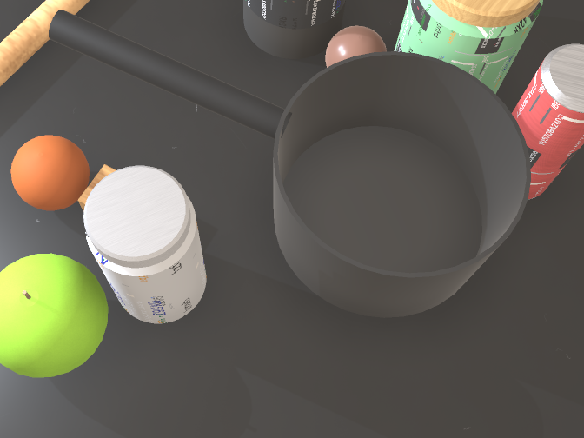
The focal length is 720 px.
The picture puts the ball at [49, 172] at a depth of 0.506 m.
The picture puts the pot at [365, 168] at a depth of 0.575 m.
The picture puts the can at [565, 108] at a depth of 0.457 m.
